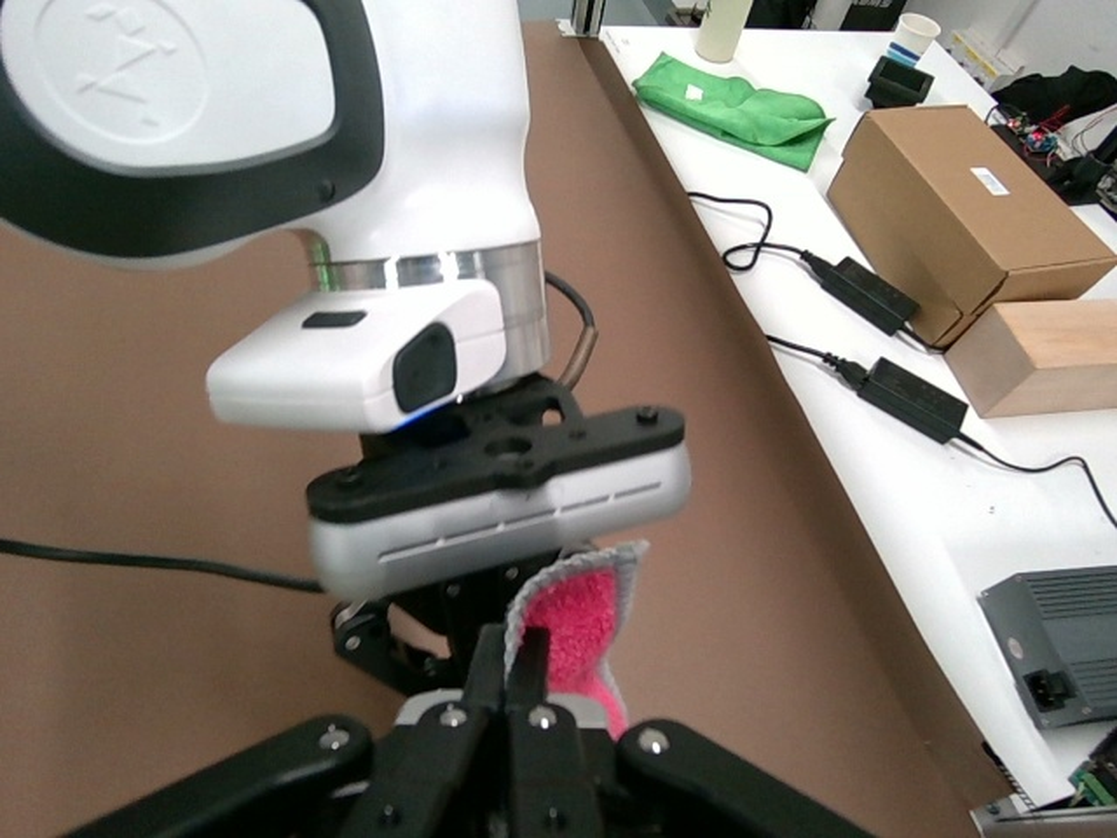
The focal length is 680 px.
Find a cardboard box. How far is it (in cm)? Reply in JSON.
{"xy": [948, 213], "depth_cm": 74.6}
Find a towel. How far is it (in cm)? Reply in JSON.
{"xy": [781, 126], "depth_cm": 97.6}
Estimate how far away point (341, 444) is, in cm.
61.0
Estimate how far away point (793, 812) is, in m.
0.093
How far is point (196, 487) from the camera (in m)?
0.567
